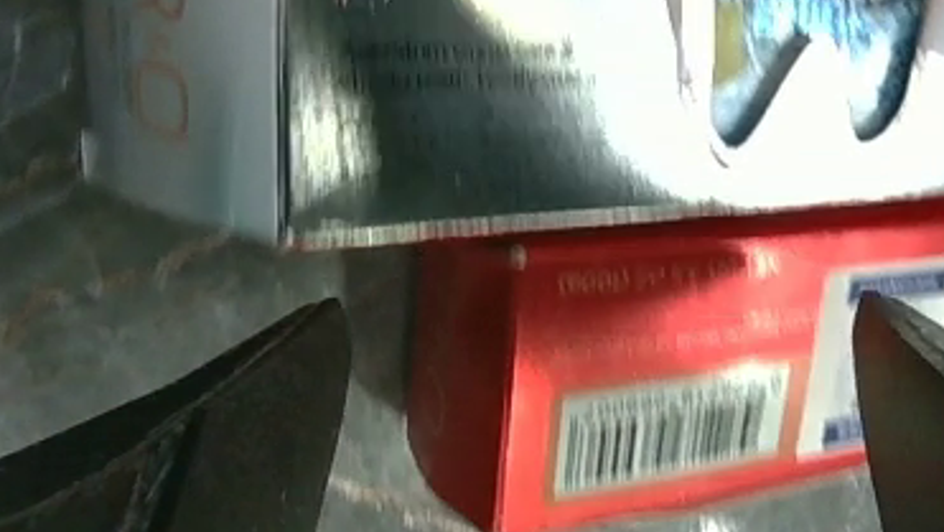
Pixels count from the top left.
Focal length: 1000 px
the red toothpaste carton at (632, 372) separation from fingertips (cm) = 1
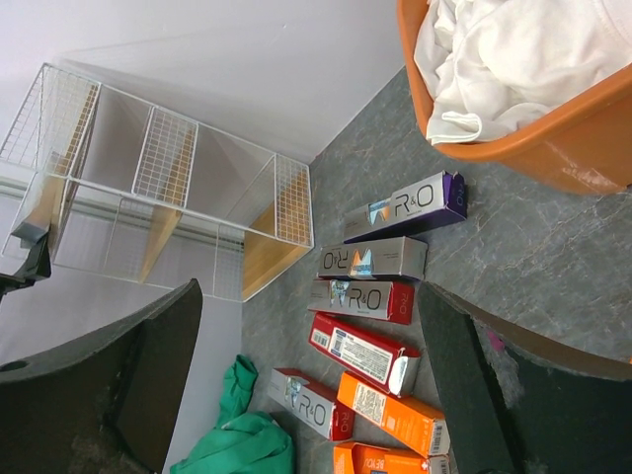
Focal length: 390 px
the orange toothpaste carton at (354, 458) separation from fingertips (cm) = 41
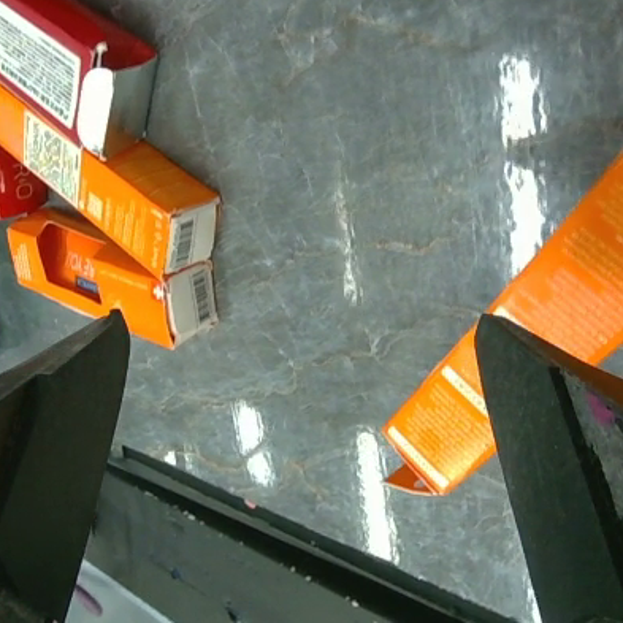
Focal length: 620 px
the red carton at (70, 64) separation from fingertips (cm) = 20
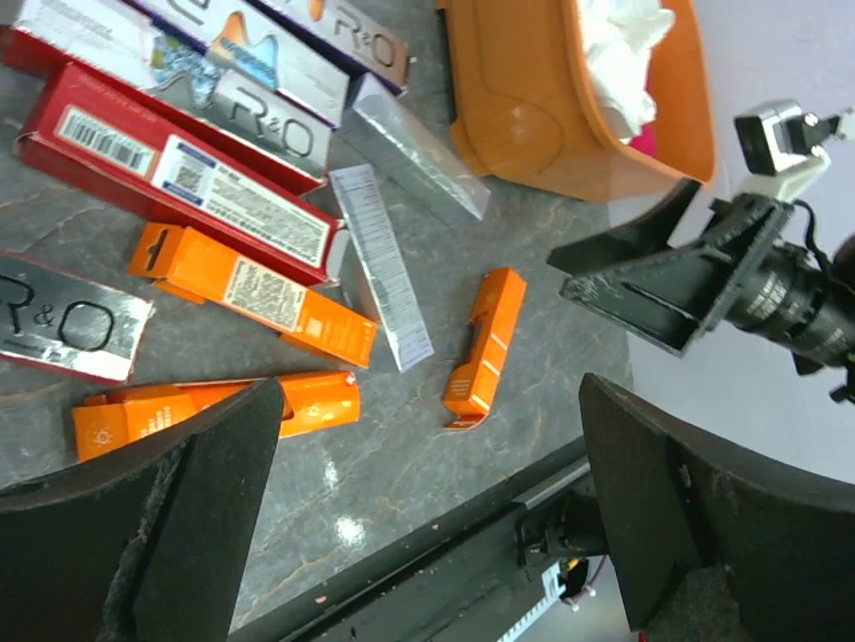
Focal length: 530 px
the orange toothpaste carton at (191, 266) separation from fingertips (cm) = 23
